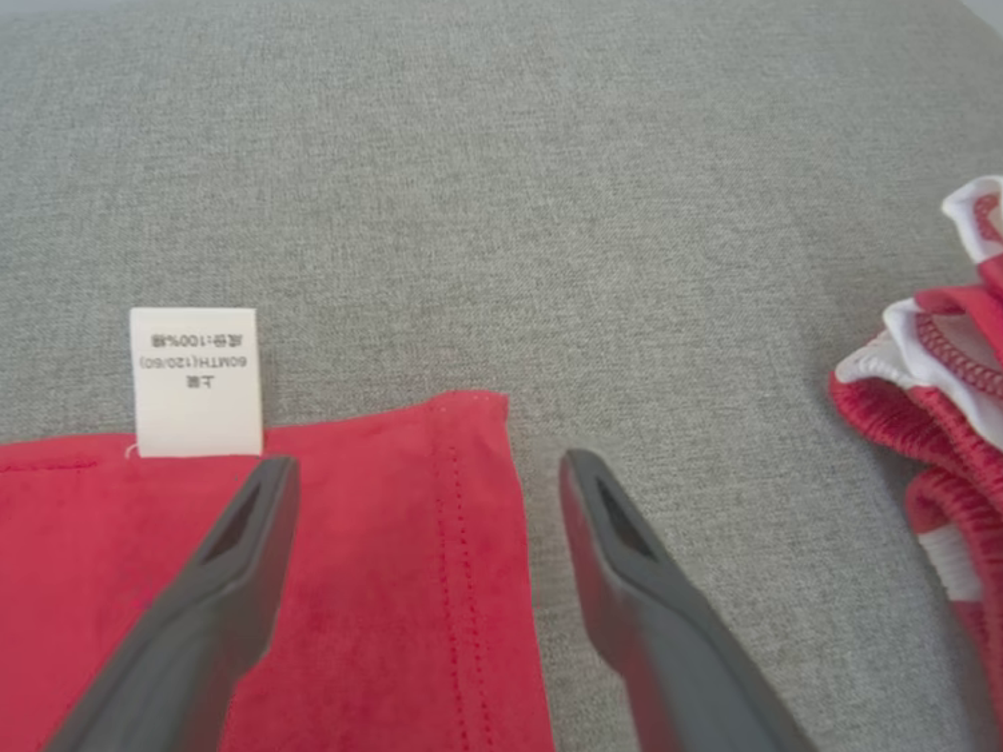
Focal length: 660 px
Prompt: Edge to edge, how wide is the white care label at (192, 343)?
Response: 2.6 centimeters

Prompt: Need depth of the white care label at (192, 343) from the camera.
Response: It's about 13.9 centimeters away.

